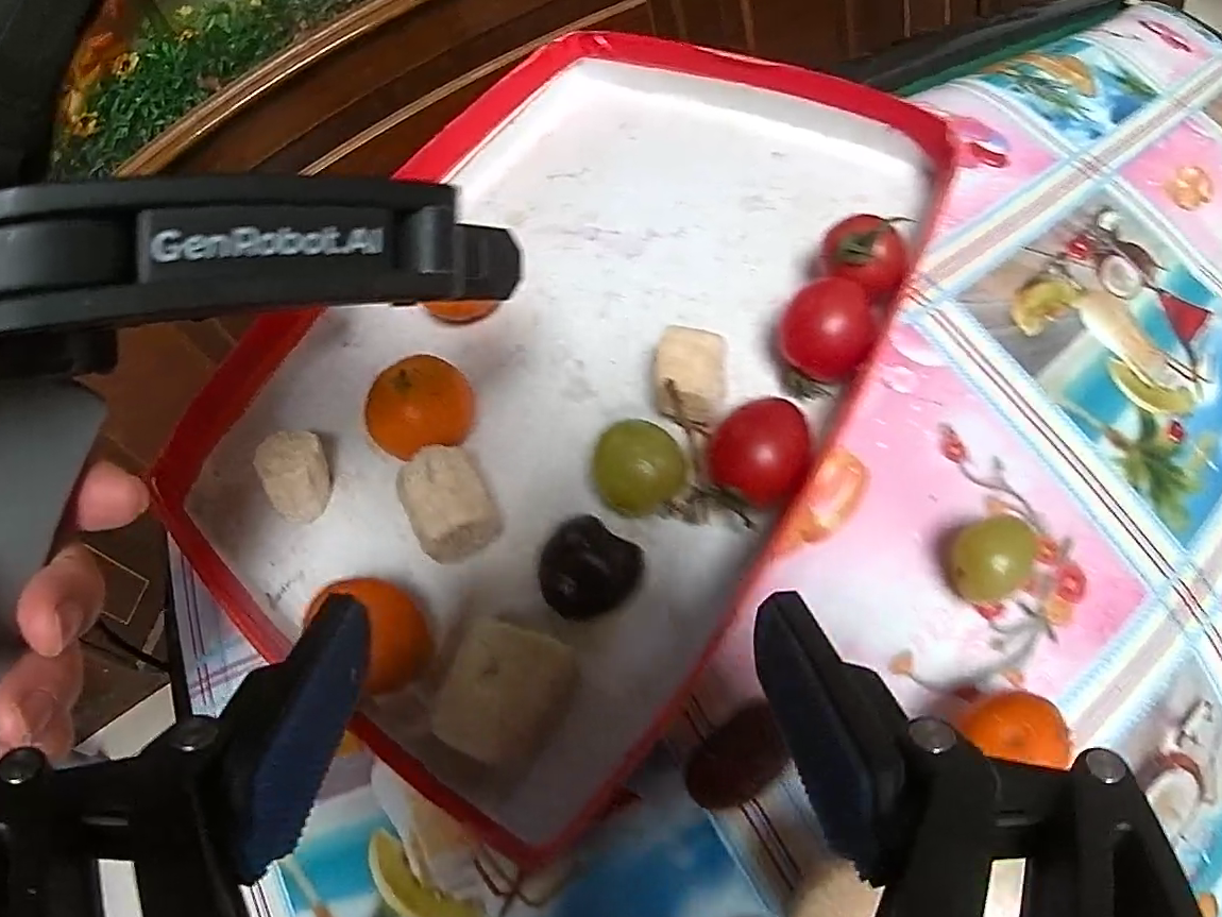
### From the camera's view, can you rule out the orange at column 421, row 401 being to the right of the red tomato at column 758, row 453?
Yes.

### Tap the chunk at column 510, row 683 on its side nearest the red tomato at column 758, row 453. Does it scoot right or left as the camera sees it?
Left.

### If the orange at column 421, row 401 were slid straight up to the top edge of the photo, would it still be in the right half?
No.

